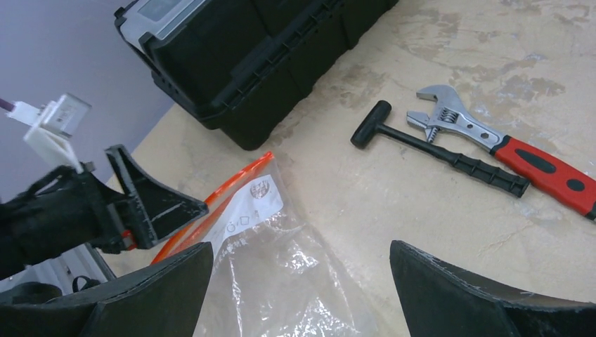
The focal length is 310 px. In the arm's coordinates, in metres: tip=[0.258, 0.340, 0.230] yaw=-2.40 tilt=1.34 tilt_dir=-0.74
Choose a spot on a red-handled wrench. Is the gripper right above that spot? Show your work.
Red-handled wrench: pixel (553, 175)
Going straight down, the gripper lands at: (377, 313)
Offset right in the picture ≈ 0.196 m
Offset up in the picture ≈ 0.109 m
Picture right, in the arm's axes = (cos(yaw), sin(yaw)) = (cos(-2.40), sin(-2.40)) = (-0.737, -0.675)
Picture up, in the arm's axes = (-sin(yaw), cos(yaw)) = (0.675, -0.737)
Move = offset right * picture right + offset up * picture up = 0.196 * (-0.737, -0.675) + 0.109 * (0.675, -0.737) = (-0.071, -0.213) m
New position = tip + move = (0.258, 0.340) + (-0.071, -0.213) = (0.187, 0.127) m
Length of the move = sqrt((-0.071)^2 + (-0.213)^2) = 0.225 m
Lined up (within 0.02 m)? 0.225 >= 0.02, so no
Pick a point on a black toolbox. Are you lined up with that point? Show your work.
Black toolbox: pixel (237, 54)
Going straight down, the gripper lands at: (377, 313)
Offset right in the picture ≈ -0.104 m
Offset up in the picture ≈ 0.279 m
Picture right, in the arm's axes = (cos(yaw), sin(yaw)) = (cos(-2.40), sin(-2.40)) = (-0.737, -0.675)
Picture up, in the arm's axes = (-sin(yaw), cos(yaw)) = (0.675, -0.737)
Move = offset right * picture right + offset up * picture up = -0.104 * (-0.737, -0.675) + 0.279 * (0.675, -0.737) = (0.265, -0.135) m
New position = tip + move = (0.258, 0.340) + (0.265, -0.135) = (0.523, 0.205) m
Length of the move = sqrt(0.265^2 + (-0.135)^2) = 0.297 m
Lined up (within 0.02 m)? 0.297 >= 0.02, so no
